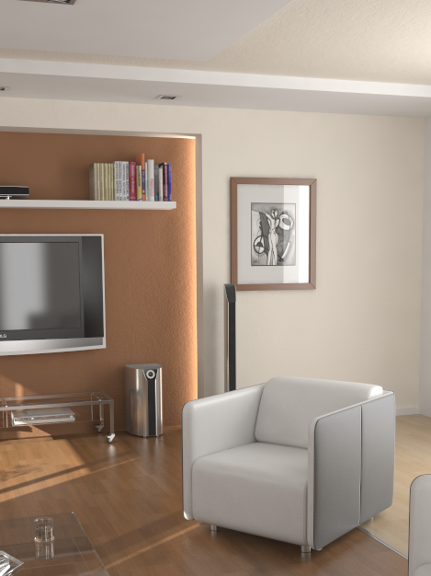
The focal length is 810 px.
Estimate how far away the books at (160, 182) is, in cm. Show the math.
Opposite edges: (159, 165), (161, 200)
Physical size ≈ 27.5 cm
Size in pixels = √((161 − 159)² + (200 − 165)²) = 35 px
Depth = focal length × physical size ÷ size in pixels = 810 × 27.5 ÷ 35 = 636.4 cm
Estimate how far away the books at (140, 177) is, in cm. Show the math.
Opposite edges: (140, 153), (141, 200)
Physical size ≈ 35.7 cm
Size in pixels = √((141 − 140)² + (200 − 153)²) = 47 px
Depth = focal length × physical size ÷ size in pixels = 810 × 35.7 ÷ 47 = 615.3 cm
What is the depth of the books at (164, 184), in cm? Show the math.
Opposite edges: (163, 162), (164, 201)
Physical size ≈ 30.1 cm
Size in pixels = √((164 − 163)² + (201 − 162)²) = 39 px
Depth = focal length × physical size ÷ size in pixels = 810 × 30.1 ÷ 39 = 625.2 cm
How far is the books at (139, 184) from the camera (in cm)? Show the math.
Opposite edges: (139, 163), (140, 200)
Physical size ≈ 28.3 cm
Size in pixels = √((140 − 139)² + (200 − 163)²) = 37 px
Depth = focal length × physical size ÷ size in pixels = 810 × 28.3 ÷ 37 = 619.5 cm
